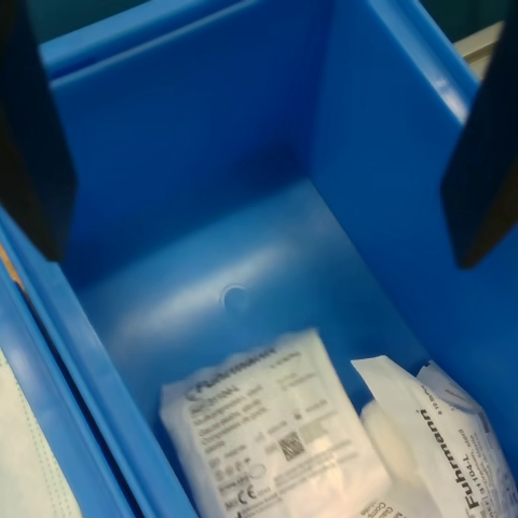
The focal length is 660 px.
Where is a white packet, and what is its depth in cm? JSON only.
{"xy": [272, 442], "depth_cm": 25.7}
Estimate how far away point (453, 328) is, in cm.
27.1
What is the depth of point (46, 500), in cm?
25.6
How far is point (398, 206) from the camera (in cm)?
26.7
